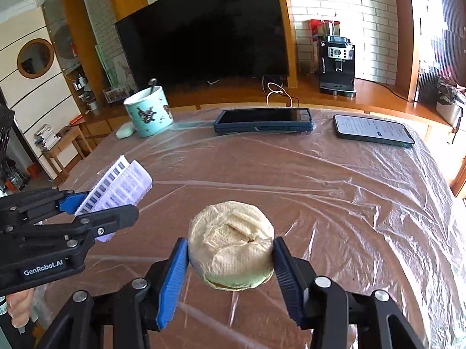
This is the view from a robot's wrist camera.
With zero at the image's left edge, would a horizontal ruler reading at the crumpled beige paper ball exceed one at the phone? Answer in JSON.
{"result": "no"}

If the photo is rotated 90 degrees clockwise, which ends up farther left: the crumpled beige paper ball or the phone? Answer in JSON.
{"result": "the crumpled beige paper ball"}

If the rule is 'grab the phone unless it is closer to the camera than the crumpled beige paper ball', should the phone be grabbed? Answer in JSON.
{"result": "yes"}

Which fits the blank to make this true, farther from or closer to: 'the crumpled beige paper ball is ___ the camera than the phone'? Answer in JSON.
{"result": "closer to"}

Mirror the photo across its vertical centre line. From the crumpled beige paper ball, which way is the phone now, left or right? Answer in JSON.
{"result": "left"}

